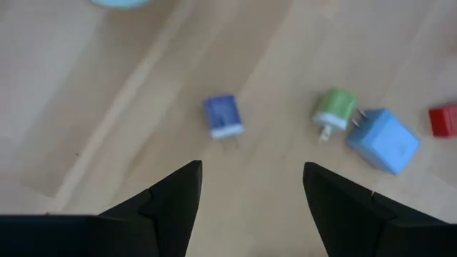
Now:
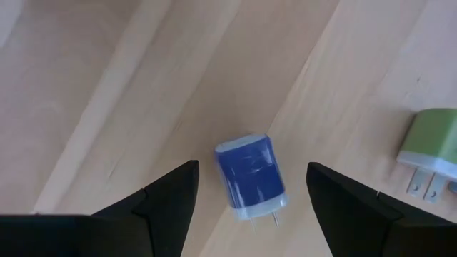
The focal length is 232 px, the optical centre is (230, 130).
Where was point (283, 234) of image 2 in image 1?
[241, 161]
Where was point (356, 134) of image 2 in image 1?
[286, 103]
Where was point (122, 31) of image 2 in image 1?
[155, 34]
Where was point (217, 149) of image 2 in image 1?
[204, 100]
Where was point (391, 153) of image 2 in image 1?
[308, 117]
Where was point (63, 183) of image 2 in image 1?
[111, 117]
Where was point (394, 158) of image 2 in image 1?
[310, 120]
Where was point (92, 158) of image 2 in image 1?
[130, 103]
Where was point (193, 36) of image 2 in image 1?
[194, 40]
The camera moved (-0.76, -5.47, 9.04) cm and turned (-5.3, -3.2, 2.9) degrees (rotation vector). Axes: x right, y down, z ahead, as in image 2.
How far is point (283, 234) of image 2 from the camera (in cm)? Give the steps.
Same point in image 1: (241, 161)
Lens distortion: small
With the camera's turn undone = (241, 161) rotated by (5.3, 3.2, -2.9) degrees = (255, 139)
Disparity in y = 139 − 234 = -95 px
Pixels from centre = 139 − 130 = 9 px
Depth = (focal length × move down − pixels from centre × move ahead) / disparity = (232 × (-5.47) − 9 × 9.04) / (-95) = (-1269.04 − 81.36) / (-95) = -1350.4 / (-95) = 14.2 cm
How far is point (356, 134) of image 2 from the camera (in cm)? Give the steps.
Same point in image 1: (286, 103)
Lens distortion: small
With the camera's turn undone = (286, 103) rotated by (5.3, 3.2, -2.9) degrees = (299, 77)
Disparity in x = 299 − 356 = -57 px
Pixels from centre = 299 − 230 = 69 px
Depth = (focal length × move right − pixels from centre × move ahead) / disparity = (232 × (-0.76) − 69 × 9.04) / (-57) = (-176.32 − 623.76) / (-57) = -800.08 / (-57) = 14.0 cm
